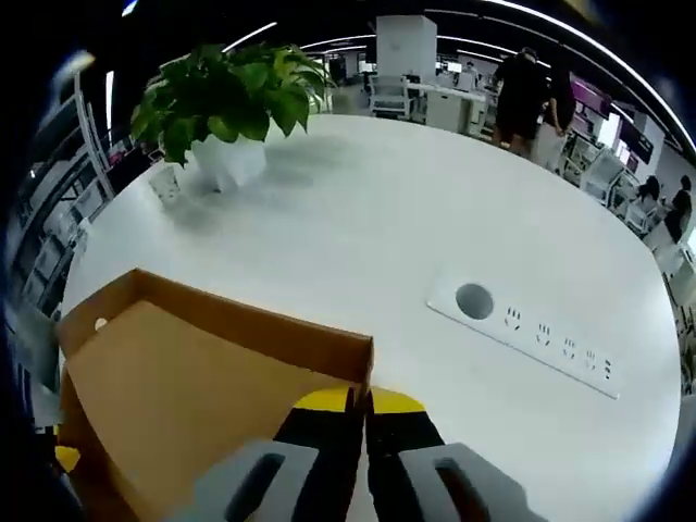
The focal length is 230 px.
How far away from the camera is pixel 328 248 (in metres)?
0.251

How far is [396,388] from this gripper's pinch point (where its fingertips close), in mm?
44

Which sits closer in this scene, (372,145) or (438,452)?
(438,452)

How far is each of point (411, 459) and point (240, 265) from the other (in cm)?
25.5

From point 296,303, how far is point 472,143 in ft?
2.034

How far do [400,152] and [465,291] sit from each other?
0.355 m

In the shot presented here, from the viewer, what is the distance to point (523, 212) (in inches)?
11.47

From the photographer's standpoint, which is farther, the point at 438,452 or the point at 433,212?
the point at 433,212

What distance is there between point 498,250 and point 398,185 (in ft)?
0.593

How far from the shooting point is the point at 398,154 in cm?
41.6

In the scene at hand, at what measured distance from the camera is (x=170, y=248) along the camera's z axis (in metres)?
0.280

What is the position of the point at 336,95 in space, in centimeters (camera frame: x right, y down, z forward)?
(-43.7, -364.0, 345.1)

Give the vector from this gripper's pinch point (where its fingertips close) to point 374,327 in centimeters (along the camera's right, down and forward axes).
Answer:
(0.2, -1.5, 6.3)

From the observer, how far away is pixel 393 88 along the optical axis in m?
2.032

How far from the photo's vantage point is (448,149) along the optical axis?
446 millimetres

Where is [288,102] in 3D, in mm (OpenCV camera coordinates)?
(-104, -263, 256)

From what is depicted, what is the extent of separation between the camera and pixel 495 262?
228 mm

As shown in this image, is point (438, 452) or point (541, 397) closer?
point (438, 452)

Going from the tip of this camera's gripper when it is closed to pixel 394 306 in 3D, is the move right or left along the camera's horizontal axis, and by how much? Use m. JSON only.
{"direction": "right", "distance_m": 0.020}

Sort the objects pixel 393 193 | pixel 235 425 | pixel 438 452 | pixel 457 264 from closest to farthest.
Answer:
pixel 438 452 < pixel 235 425 < pixel 457 264 < pixel 393 193

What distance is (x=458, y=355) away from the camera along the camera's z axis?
6.68 inches

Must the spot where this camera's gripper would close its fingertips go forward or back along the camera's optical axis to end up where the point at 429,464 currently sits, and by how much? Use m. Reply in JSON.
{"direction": "back", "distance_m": 0.080}

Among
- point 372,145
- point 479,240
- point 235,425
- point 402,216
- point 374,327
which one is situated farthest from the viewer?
point 372,145

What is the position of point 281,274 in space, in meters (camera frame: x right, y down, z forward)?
(-0.081, -0.005, 0.232)

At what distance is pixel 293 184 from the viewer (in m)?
0.355

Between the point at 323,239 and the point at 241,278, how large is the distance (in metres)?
0.104

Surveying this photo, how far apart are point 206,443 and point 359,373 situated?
137 mm
